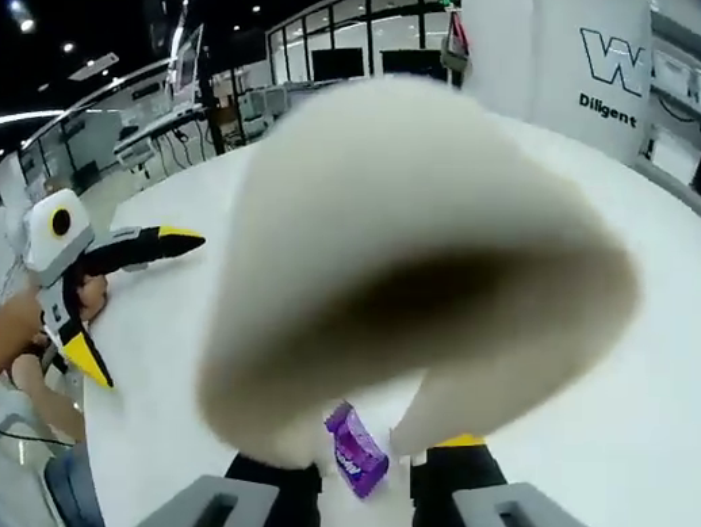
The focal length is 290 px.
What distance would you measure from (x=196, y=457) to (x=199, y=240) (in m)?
0.197

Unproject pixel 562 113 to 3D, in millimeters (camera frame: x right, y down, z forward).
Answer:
(1757, -1322, 1667)

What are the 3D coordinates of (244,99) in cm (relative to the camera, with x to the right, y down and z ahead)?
(-162.3, -252.5, 363.1)

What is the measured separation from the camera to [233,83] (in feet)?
6.859

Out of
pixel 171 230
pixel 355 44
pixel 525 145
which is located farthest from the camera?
pixel 355 44

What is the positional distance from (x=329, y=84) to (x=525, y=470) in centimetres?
313.0

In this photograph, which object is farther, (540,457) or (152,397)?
(152,397)

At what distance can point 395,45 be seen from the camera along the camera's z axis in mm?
2954

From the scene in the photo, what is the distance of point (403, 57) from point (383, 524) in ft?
11.097

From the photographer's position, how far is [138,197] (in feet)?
1.540

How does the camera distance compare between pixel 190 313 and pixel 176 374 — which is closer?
pixel 176 374

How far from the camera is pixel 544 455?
3.84 inches

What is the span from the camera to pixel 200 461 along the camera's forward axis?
112 millimetres

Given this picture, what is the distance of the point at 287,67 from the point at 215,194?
575.5 centimetres

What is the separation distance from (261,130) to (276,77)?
2125 mm

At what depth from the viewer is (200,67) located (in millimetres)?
623

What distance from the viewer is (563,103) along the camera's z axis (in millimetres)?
1610

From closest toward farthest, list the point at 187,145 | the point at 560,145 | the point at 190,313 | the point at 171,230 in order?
1. the point at 190,313
2. the point at 171,230
3. the point at 560,145
4. the point at 187,145

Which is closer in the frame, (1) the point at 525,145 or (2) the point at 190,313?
(2) the point at 190,313

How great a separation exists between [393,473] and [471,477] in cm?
6.8

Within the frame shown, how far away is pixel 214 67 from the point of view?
195.3 cm

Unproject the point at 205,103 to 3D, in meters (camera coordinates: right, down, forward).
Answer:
(-0.460, -0.514, 0.717)

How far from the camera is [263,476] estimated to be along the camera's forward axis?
0.198ft
